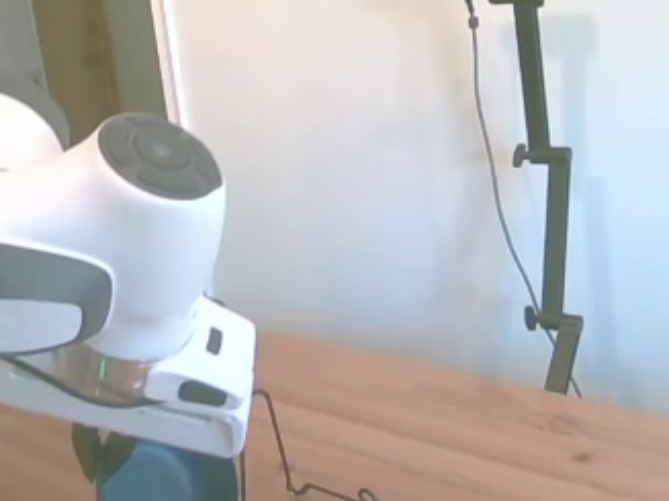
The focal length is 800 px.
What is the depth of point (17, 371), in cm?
54.7
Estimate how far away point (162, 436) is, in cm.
56.8
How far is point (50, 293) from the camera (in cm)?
40.2
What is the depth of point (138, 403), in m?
0.548
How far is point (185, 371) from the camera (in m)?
0.494
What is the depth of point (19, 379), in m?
0.549
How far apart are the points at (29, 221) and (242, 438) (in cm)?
23.8
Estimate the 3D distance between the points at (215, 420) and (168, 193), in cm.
21.2
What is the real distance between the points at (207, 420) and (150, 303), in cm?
14.5
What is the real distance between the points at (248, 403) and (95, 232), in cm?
19.2
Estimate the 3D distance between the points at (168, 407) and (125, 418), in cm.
3.4
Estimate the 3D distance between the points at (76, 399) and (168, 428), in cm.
6.7
